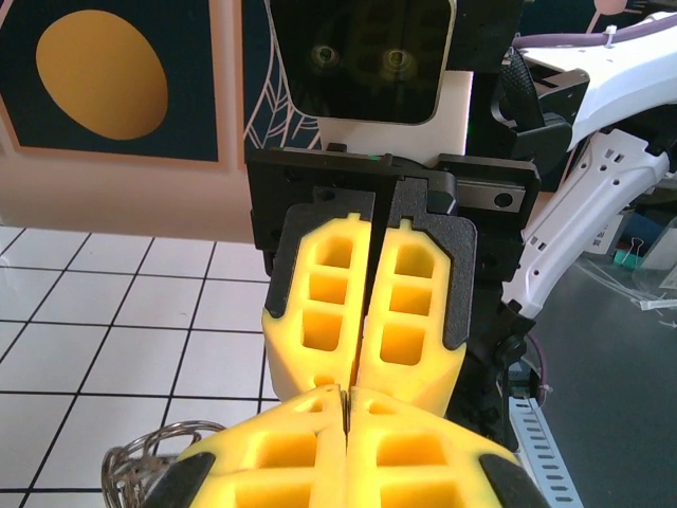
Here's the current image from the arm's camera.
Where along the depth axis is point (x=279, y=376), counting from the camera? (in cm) Around 11 centimeters.
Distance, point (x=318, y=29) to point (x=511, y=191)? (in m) Around 0.08 meters.
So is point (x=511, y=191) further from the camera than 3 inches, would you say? Yes.
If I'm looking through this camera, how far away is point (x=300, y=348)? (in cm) Around 10 centimeters.
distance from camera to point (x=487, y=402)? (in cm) Around 49 centimeters.
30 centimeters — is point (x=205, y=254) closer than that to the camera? No.
